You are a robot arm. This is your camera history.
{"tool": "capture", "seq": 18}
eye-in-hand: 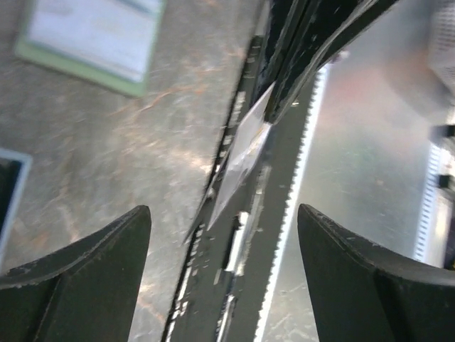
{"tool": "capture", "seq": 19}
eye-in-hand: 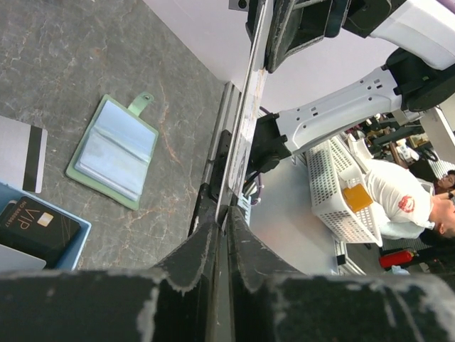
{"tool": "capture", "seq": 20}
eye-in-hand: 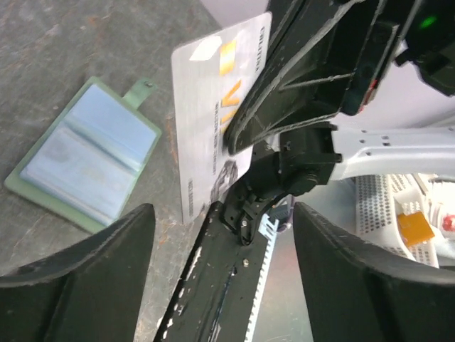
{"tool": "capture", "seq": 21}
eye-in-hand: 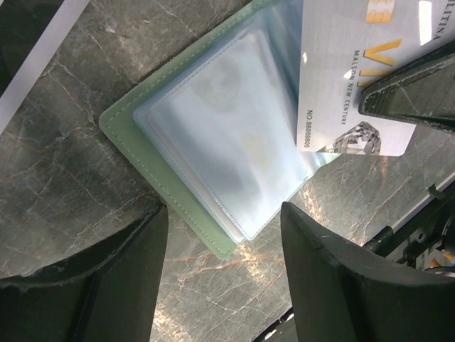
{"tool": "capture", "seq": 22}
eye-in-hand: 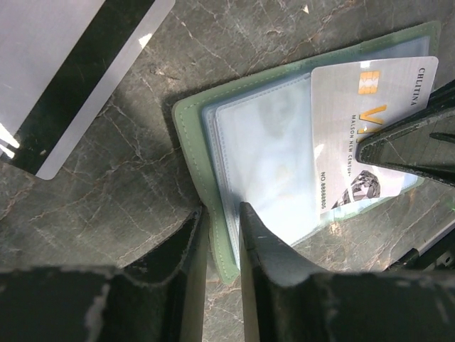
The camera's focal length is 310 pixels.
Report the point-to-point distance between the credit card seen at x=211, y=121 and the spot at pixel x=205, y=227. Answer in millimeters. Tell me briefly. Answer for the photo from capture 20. Looks like 301 millimetres.
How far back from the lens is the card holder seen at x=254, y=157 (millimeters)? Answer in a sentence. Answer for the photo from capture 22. I'd say 149 millimetres.
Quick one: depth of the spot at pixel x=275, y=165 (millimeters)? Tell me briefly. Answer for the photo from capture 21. Maybe 161 millimetres.
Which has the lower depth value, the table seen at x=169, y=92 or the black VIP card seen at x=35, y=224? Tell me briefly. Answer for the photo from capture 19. The black VIP card.
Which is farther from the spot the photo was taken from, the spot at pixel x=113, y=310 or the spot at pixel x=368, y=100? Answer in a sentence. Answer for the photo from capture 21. The spot at pixel x=368, y=100 is further away.
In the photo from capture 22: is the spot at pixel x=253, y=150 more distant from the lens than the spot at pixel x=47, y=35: Yes
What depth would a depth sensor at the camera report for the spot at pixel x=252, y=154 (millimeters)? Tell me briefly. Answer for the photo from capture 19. About 566 millimetres.
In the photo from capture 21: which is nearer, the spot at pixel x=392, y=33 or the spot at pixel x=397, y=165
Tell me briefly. Should be the spot at pixel x=392, y=33.
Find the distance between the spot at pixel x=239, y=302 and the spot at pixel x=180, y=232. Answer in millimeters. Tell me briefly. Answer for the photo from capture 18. approx 115 millimetres
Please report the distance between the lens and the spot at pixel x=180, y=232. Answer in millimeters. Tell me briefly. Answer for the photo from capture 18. 320 millimetres.
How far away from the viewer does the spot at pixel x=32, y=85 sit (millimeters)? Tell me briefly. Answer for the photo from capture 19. Estimated at 387 millimetres.
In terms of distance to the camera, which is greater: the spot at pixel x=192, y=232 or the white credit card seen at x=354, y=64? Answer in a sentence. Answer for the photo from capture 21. The spot at pixel x=192, y=232 sits farther back.
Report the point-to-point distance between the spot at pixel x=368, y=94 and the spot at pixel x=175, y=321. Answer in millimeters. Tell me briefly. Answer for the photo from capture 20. approx 293 millimetres
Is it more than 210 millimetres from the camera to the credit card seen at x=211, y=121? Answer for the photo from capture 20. No
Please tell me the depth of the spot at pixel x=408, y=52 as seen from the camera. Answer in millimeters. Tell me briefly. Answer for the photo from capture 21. 117 millimetres.
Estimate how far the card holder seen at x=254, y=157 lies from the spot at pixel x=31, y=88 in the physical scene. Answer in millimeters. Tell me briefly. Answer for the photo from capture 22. Roughly 94 millimetres.
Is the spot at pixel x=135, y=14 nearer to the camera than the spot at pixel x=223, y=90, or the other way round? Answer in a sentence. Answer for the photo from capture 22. It's the spot at pixel x=135, y=14.
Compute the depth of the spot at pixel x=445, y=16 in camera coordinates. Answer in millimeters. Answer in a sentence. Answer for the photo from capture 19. It's about 358 millimetres away.
